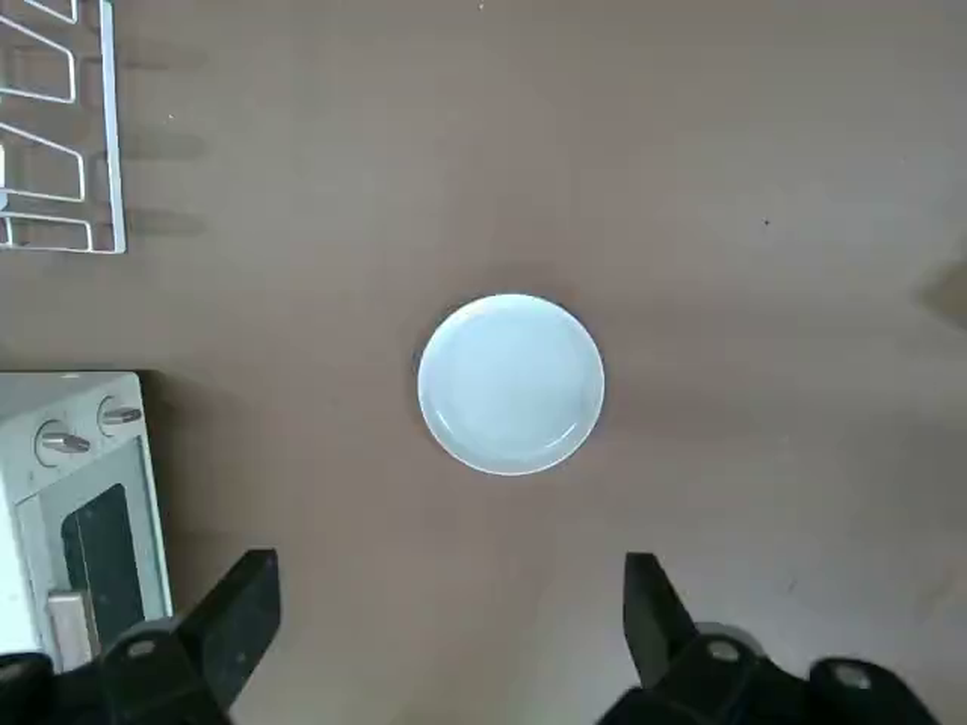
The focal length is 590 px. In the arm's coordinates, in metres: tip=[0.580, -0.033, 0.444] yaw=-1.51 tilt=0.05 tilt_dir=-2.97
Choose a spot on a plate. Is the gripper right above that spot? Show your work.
Plate: pixel (511, 369)
Going straight down, the gripper lands at: (482, 344)
Offset right in the image ≈ 0.029 m
Offset up in the image ≈ -0.025 m
Image right, in the arm's axes = (cos(yaw), sin(yaw)) = (cos(-1.51), sin(-1.51)) = (0.061, -0.998)
Image up, in the arm's axes = (-sin(yaw), cos(yaw)) = (0.998, 0.061)
Move = offset right × image right + offset up × image up = 0.029 × (0.061, -0.998) + (-0.025) × (0.998, 0.061) = (-0.023, -0.030) m
New position = tip + move = (0.580, -0.033) + (-0.023, -0.030) = (0.557, -0.063) m
Distance to move = √((-0.023)² + (-0.030)²) = 0.038 m
Lined up (within 0.02 m)? 0.038 ≥ 0.02, so no
